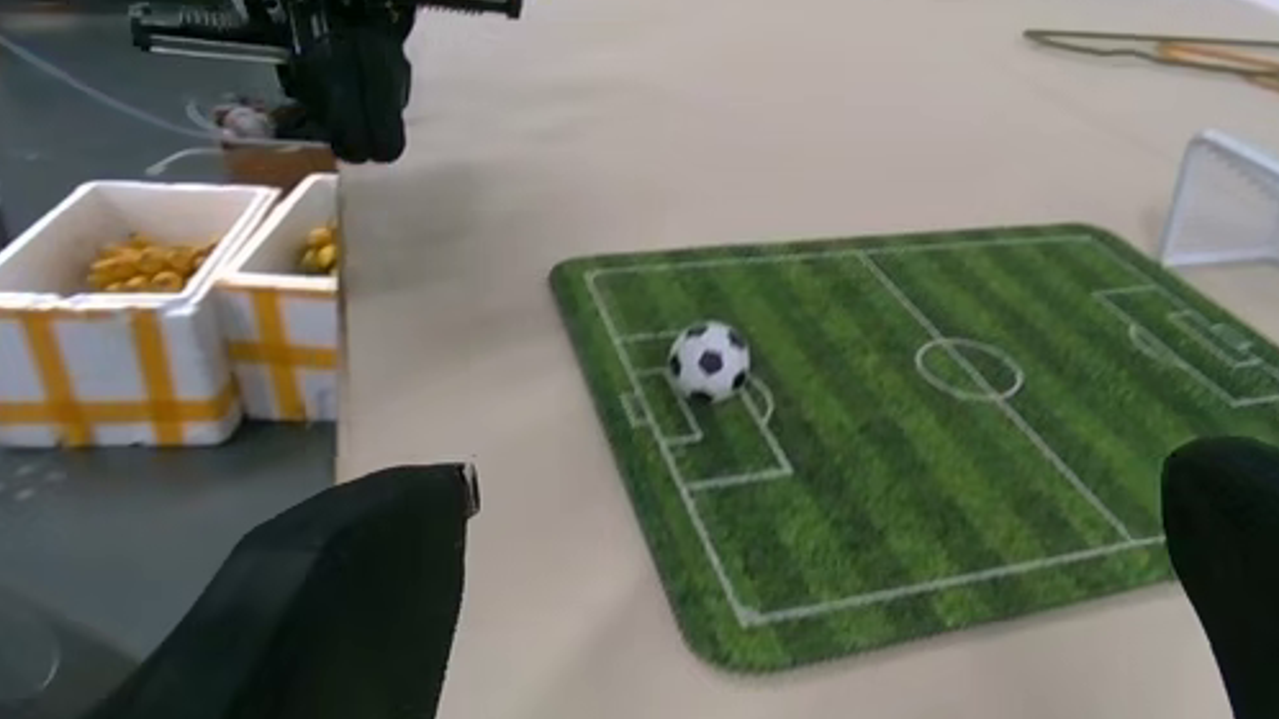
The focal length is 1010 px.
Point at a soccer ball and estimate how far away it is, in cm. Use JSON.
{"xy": [710, 358], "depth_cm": 28.2}
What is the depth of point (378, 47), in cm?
32.6
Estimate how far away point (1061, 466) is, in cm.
27.9
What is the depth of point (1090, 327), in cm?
35.1
